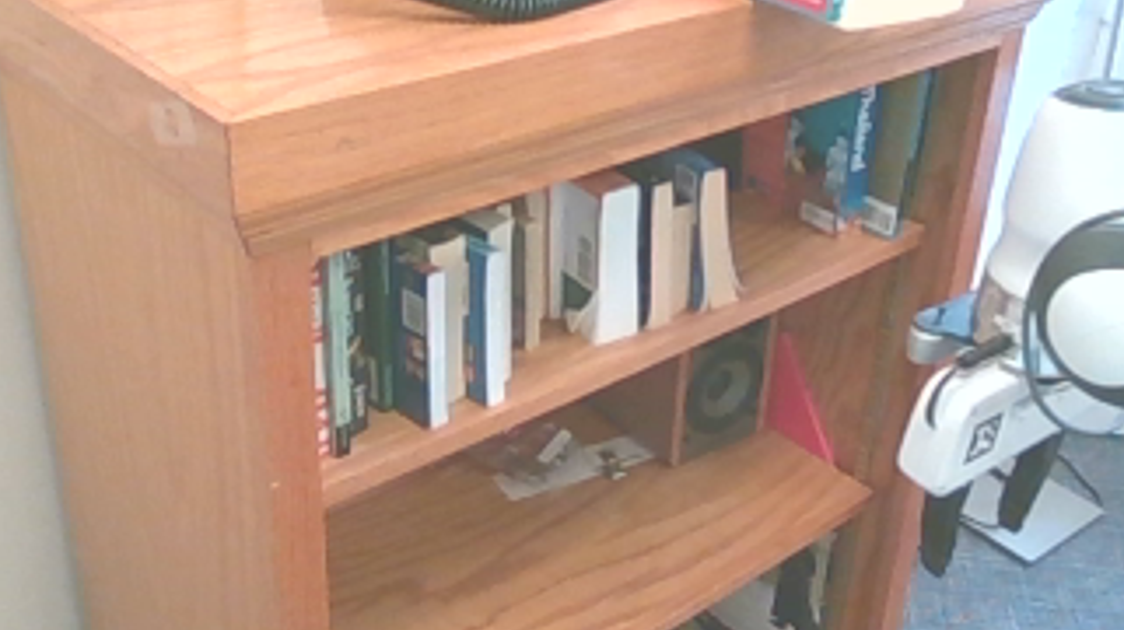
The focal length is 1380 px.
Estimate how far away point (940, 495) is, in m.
0.921
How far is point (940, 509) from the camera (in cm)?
92.7
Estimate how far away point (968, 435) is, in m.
0.862
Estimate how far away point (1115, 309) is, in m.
0.710
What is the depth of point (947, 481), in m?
0.872
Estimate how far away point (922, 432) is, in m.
0.866
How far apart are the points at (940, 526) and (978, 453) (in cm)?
7.7
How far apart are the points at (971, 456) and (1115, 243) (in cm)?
21.0
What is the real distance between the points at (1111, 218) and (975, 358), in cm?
11.6
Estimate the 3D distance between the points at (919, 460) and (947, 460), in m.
0.019
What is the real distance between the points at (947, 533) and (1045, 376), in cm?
13.7
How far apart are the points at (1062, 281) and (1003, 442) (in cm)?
19.7
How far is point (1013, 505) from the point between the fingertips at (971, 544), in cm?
4.4
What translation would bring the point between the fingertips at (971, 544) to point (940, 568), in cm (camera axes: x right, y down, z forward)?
-3.2, 1.0, -3.5
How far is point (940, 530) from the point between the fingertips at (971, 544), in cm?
6.7
